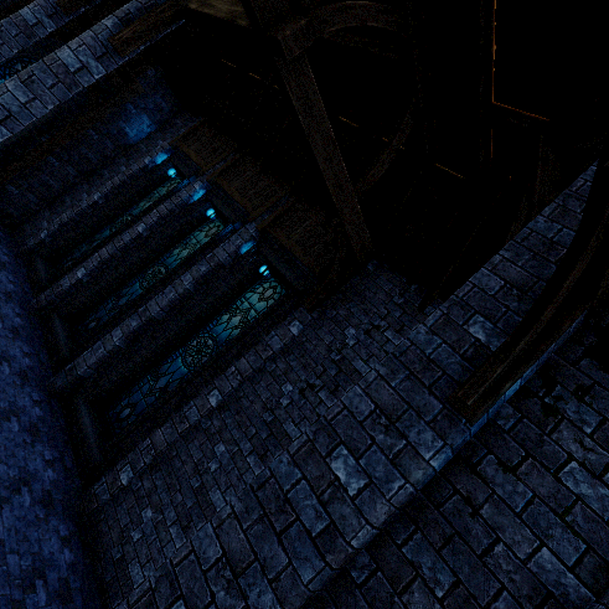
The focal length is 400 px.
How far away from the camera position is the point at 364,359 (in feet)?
22.7

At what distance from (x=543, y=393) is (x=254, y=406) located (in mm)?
5178

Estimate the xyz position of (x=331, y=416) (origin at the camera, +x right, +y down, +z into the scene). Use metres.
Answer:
(0.23, 0.87, 3.19)

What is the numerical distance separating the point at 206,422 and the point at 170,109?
11.6 metres

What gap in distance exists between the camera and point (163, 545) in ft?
21.8

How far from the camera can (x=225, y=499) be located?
6621 mm

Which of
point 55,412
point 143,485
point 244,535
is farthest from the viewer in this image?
point 55,412

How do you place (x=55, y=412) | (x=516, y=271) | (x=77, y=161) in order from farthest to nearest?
(x=77, y=161), (x=55, y=412), (x=516, y=271)

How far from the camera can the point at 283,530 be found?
292 centimetres

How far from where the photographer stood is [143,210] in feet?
39.1

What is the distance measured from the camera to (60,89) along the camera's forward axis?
5923 mm

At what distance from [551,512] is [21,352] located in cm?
1041

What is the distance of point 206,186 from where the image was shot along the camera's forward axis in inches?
448

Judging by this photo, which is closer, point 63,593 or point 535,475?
point 535,475

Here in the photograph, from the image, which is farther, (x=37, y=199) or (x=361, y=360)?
(x=37, y=199)

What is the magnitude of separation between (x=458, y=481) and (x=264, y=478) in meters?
1.44

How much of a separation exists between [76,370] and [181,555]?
7369mm

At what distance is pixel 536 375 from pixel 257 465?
491cm

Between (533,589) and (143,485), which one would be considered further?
(143,485)

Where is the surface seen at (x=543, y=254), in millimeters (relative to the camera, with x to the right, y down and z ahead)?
(2033, -423, 3191)

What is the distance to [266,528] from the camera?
2965mm

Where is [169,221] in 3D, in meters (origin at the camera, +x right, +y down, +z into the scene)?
(-3.76, -2.38, 11.38)

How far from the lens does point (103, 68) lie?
6.03m
